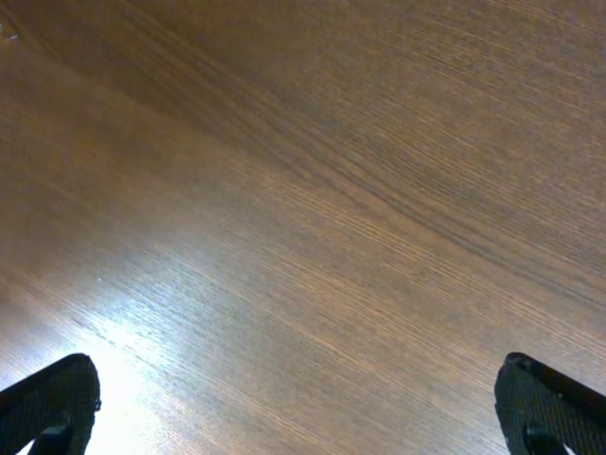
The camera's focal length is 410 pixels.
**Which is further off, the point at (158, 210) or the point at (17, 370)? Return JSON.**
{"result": "point at (17, 370)"}

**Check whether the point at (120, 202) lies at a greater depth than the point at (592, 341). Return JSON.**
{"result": true}

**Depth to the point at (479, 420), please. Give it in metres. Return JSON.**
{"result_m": 0.275}

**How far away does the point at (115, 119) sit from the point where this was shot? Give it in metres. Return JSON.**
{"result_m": 0.324}

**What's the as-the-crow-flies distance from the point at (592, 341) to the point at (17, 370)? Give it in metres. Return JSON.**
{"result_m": 0.476}

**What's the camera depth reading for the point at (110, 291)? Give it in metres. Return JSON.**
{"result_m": 0.344}

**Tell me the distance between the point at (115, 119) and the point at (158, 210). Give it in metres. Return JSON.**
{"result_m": 0.080}

